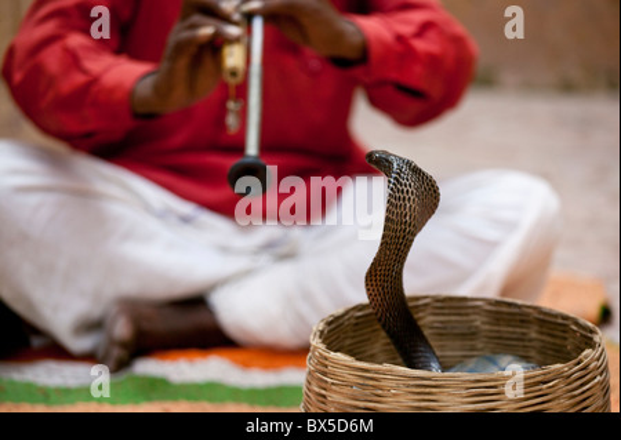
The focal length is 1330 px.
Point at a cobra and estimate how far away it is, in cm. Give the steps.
Pixel: (395, 253)
Opposite edges: (398, 156), (409, 366)
Span in pixels = sqrt((409 - 398)^2 + (366 - 156)^2) = 210 px
Physical span ≈ 20.4 cm
Depth = focal length * physical span / span in pixels = 1330 * 20.4 / 210 = 129.2 cm
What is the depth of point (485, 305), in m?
1.507
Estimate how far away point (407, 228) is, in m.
1.275
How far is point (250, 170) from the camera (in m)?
1.615
